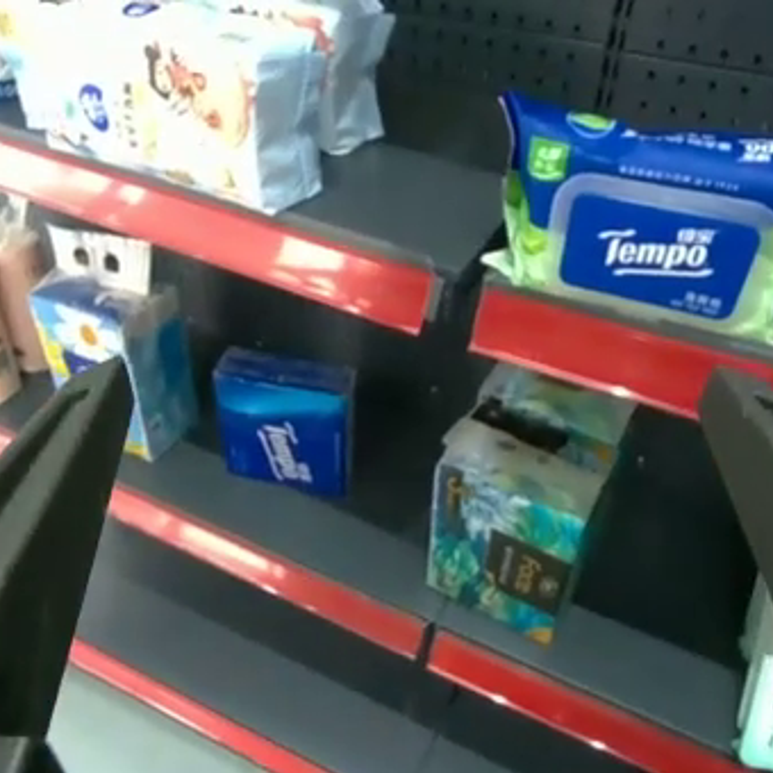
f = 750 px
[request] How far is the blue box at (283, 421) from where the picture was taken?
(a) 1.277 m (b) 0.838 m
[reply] b
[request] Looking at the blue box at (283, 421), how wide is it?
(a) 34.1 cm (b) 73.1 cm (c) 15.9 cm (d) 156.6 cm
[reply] c
